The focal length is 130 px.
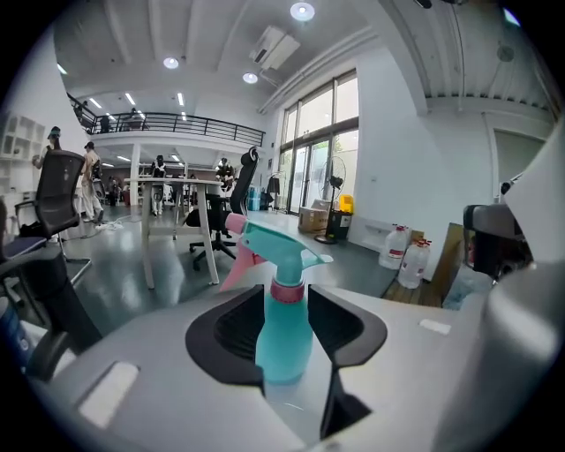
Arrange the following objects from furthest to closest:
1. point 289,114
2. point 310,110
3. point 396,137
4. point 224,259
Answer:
point 289,114
point 310,110
point 396,137
point 224,259

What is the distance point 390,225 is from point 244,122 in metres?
6.45

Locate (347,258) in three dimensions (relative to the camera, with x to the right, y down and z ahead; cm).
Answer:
(84.0, 46.6, 166.7)

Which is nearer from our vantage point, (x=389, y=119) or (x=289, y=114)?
(x=389, y=119)

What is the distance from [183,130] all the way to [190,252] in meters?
5.64

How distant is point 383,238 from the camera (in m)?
1.89

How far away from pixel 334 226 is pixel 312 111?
3.84 meters

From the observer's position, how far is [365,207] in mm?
2237

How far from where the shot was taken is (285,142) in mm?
4759

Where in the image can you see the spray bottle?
[285, 332]

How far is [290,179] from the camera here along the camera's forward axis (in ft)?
14.60

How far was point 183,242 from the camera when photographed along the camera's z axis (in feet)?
4.76

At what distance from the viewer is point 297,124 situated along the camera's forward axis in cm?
405.8

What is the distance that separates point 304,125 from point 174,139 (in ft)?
15.47

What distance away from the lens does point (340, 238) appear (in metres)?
2.46

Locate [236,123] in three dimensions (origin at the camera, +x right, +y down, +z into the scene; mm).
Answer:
(-2075, -4294, 4711)

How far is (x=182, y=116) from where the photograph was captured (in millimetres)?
3481

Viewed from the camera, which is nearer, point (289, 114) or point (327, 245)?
point (327, 245)
